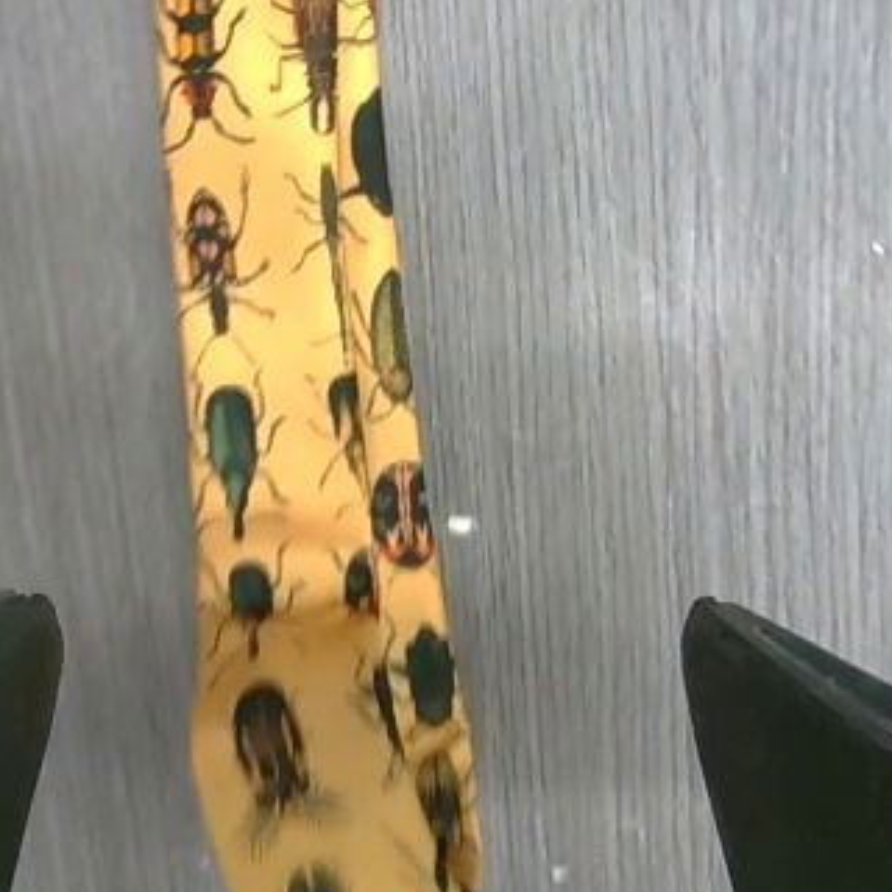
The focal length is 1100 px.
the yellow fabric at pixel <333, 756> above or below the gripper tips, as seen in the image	Below.
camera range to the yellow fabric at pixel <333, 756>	0.19m.
